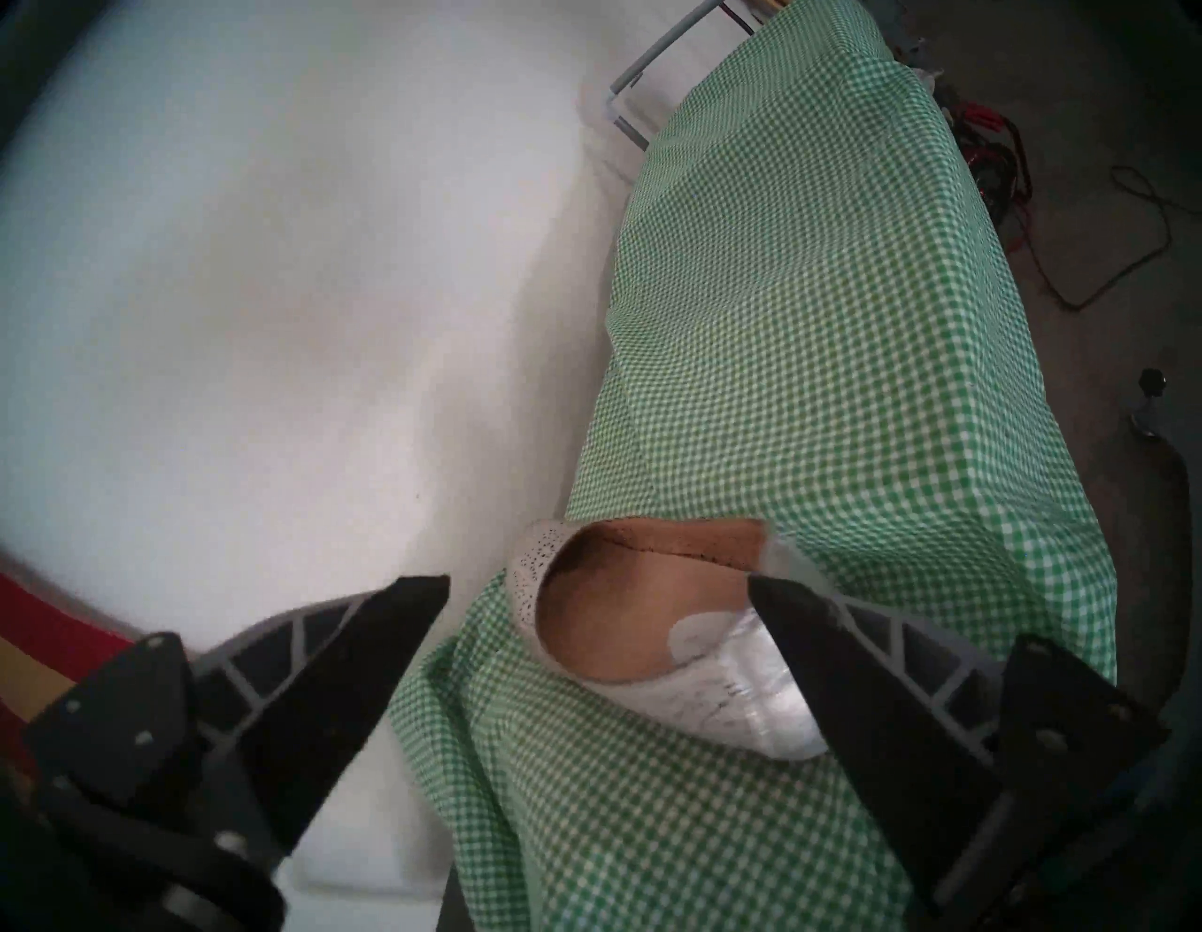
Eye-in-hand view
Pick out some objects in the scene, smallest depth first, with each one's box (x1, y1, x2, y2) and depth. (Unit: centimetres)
1. green checkered tablecloth: [390, 0, 1116, 930], 21.7 cm
2. red black cable: [953, 103, 1202, 313], 102.2 cm

